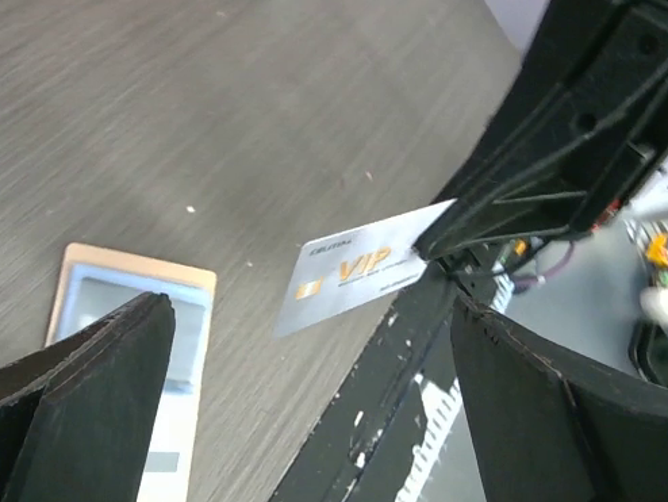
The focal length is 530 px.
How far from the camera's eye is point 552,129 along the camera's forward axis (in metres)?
0.205

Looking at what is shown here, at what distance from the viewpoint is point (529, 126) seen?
8.29 inches

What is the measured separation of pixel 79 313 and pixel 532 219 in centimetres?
26.8

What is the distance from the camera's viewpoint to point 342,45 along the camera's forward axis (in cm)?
51.2

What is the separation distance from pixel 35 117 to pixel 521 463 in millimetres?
351

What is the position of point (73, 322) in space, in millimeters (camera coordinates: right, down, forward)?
(-160, 44, 323)

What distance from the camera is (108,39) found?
1.216 ft

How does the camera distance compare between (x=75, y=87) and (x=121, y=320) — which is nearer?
(x=121, y=320)

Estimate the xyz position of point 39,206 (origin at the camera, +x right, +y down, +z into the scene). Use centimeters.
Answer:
(-18.5, -2.8, 32.7)

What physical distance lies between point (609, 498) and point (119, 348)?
85 millimetres

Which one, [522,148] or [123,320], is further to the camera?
[522,148]

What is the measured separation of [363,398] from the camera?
45.9 cm

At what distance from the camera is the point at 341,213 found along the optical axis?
18.79 inches

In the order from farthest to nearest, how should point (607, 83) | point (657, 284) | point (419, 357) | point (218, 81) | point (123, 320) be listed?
point (657, 284) → point (419, 357) → point (218, 81) → point (607, 83) → point (123, 320)

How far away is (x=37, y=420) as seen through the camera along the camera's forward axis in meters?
0.073

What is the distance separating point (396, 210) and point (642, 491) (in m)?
0.464

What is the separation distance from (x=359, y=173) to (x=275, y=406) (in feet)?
0.729

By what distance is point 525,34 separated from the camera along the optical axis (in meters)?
0.717

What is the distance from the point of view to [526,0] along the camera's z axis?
2.254 ft

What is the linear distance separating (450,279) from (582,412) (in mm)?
485

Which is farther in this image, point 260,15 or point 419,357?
point 419,357

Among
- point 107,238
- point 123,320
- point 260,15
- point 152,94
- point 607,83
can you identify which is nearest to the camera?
point 123,320

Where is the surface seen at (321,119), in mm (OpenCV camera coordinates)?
(-12, -119, 480)
